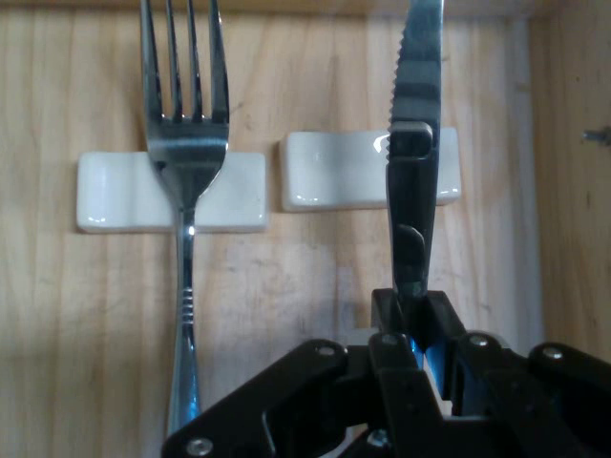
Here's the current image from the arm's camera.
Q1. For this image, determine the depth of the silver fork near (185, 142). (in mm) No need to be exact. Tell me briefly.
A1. 226 millimeters, roughly.

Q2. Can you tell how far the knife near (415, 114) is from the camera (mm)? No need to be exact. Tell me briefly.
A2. Somewhere near 167 millimeters.

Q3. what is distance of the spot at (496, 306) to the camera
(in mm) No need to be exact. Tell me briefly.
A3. 253 millimeters from the camera.

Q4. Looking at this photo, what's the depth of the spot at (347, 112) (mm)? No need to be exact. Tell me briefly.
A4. Around 256 millimeters.

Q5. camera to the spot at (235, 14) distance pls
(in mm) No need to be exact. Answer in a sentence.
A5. It's roughly 257 millimeters from the lens.

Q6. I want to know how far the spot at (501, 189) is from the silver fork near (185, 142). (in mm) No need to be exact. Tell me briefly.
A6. Roughly 139 millimeters in a straight line.

